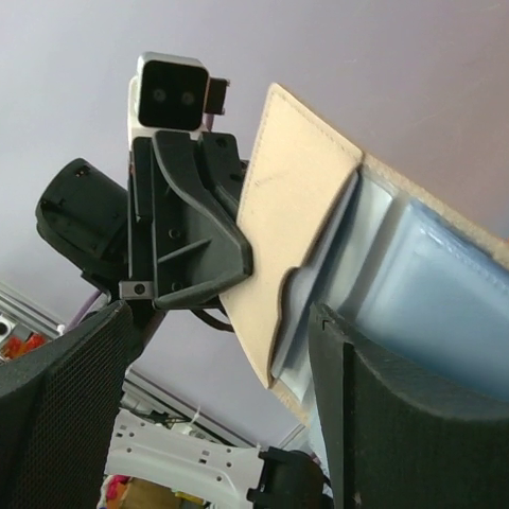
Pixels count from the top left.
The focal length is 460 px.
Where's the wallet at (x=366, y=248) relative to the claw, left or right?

right

